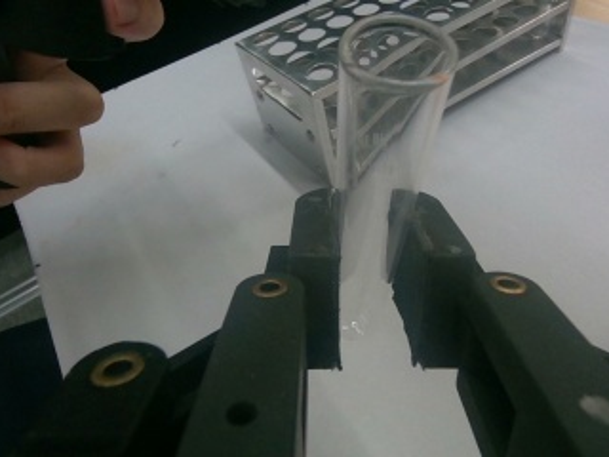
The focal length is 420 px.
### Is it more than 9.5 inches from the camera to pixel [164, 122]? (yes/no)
Yes.

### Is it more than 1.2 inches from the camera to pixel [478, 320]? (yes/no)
Yes.

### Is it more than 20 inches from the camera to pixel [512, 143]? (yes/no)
No.

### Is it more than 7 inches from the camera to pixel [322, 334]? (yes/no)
No.

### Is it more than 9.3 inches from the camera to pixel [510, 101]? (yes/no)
Yes.

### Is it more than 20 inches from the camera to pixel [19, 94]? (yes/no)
No.

